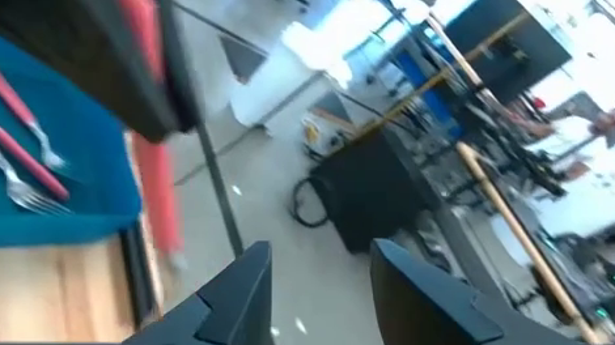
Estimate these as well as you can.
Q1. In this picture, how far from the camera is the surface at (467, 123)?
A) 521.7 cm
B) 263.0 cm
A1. B) 263.0 cm

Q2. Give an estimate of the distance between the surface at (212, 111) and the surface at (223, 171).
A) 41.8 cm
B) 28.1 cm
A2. A) 41.8 cm

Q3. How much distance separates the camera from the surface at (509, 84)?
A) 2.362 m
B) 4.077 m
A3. A) 2.362 m

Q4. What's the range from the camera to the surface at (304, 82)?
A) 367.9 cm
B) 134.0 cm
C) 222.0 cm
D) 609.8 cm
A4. C) 222.0 cm

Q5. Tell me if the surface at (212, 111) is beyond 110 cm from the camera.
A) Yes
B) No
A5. A) Yes

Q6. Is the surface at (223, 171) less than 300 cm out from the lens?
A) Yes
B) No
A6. A) Yes

